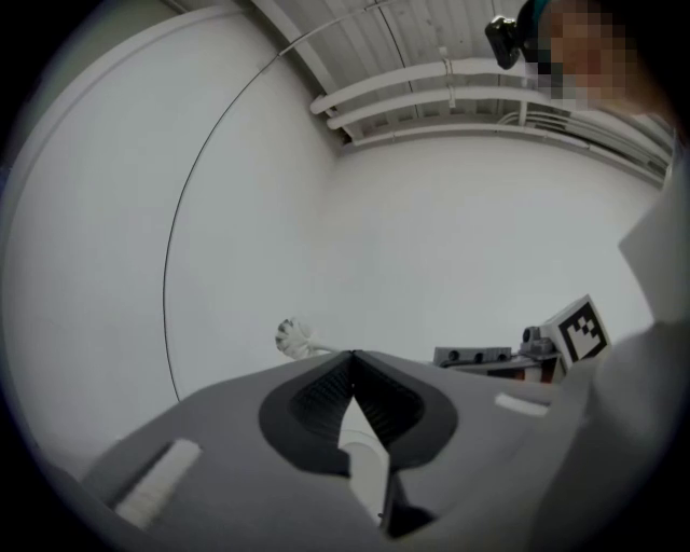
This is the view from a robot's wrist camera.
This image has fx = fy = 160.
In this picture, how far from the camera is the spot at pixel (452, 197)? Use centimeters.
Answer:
76.4 centimeters
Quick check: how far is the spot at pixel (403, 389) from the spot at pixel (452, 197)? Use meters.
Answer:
1.028 meters
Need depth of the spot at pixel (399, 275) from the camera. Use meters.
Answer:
0.801 meters
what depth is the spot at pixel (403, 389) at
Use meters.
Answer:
0.064 meters
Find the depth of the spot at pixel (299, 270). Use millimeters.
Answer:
1036 millimeters
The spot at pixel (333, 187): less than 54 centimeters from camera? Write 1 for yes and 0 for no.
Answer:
0
